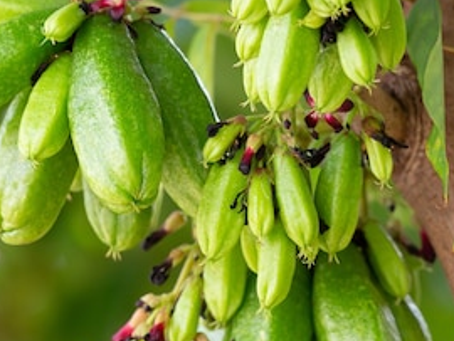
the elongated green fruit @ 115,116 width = 2.7 centimetres
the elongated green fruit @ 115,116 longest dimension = 6.0 centimetres
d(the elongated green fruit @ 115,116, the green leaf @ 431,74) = 9.6 centimetres
